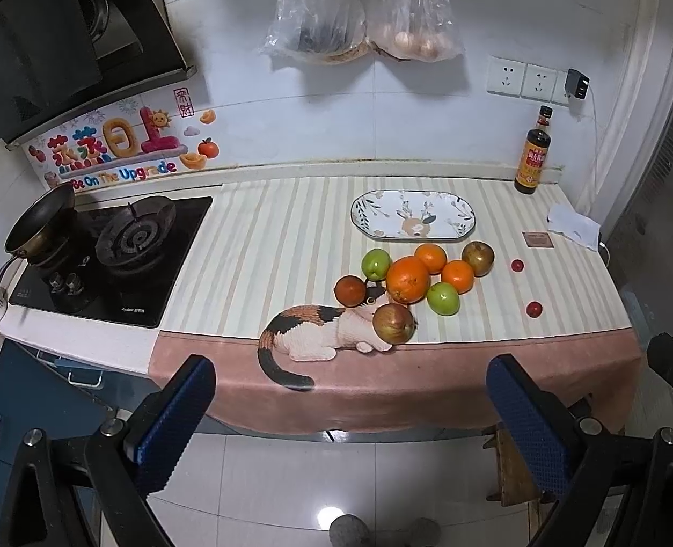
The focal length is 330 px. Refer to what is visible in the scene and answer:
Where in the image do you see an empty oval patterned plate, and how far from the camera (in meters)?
(412, 215), 0.718 meters

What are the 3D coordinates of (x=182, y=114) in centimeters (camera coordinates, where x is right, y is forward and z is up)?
(-40.0, 70.5, 40.0)

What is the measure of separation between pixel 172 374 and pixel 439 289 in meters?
0.50

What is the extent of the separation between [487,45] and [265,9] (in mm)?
477

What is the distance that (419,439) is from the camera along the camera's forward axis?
108.9 cm

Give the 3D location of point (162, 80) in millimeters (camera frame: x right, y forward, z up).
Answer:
(-375, 540, 404)

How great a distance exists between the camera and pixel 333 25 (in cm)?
45.8

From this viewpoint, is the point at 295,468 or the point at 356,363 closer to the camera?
the point at 356,363

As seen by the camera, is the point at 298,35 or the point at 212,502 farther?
the point at 212,502

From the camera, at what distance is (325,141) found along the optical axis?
77.3 centimetres

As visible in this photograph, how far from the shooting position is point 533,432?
75mm

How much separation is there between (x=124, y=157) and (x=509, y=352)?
110.0 centimetres

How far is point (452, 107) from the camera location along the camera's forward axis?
666 millimetres

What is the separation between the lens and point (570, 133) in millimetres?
658

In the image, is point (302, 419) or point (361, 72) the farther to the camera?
point (361, 72)

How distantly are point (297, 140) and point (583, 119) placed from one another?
77.1 centimetres

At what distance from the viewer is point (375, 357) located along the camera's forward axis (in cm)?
52.6

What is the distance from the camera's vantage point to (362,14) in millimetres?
472

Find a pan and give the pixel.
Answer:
[39,231]
